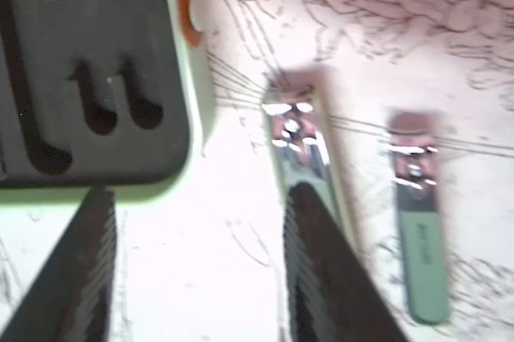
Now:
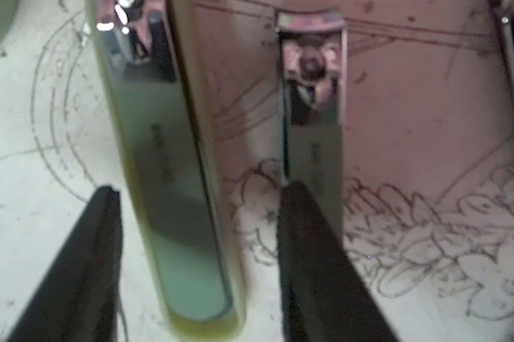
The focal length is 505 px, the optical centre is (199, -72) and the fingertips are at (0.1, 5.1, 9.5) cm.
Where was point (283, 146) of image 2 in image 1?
[398, 227]
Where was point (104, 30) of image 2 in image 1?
[279, 146]
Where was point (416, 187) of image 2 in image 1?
[502, 262]
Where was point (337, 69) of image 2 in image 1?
[433, 172]
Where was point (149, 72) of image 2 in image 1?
[306, 172]
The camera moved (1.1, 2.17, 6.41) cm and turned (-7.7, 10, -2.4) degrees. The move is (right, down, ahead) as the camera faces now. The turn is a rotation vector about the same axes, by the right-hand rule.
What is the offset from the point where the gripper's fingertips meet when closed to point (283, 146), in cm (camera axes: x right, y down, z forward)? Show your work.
Match in image 1: (398, 227)
Lens distortion: small, but non-square pixels can throw off triangulation
Estimated depth ≈ 9.5 cm
Right of the camera ≈ 1.6 cm
Down from the camera ≈ 3.8 cm
Offset = (right, down, depth) − fingertips = (1.6, 3.8, 9.5) − (0.1, 5.1, 9.5) = (1.5, -1.3, 0.0) cm
Between the fingers? maybe
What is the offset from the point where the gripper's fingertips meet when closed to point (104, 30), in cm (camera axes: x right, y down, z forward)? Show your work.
Match in image 1: (279, 146)
Lens distortion: small
Corrected for the turn = (279, 146) rotated by (7.7, -10, 2.4) degrees = (181, 69)
Disparity in x = 181 − 104 = 77 px
Pixels from centre = 181 − 199 = -18 px
Depth = (focal length × move right − pixels from centre × move ahead) / disparity = (505 × 1.1 − (-18) × 6.41) / 77 = (555.5 − (-115.38)) / 77 = 670.88 / 77 = 8.7 cm
Right of the camera ≈ -1.6 cm
Down from the camera ≈ 1.6 cm
Offset = (right, down, depth) − fingertips = (-1.6, 1.6, 8.7) − (0.1, 5.1, 9.5) = (-1.7, -3.5, -0.8) cm
Between the fingers? no
